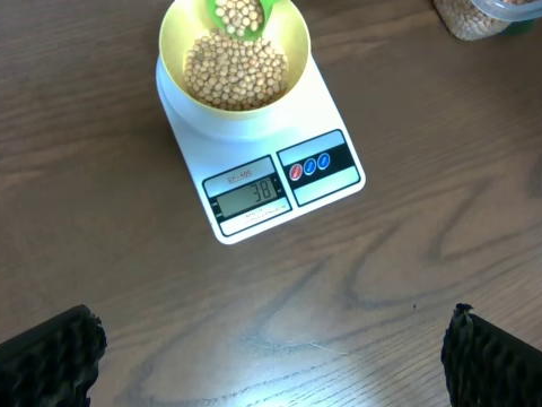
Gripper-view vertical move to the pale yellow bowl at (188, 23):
Up
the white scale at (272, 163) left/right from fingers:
Left: 0.4 cm
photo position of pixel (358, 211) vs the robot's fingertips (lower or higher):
Higher
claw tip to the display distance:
24.2 cm
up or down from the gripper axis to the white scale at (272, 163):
Down
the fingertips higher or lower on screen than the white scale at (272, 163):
Lower
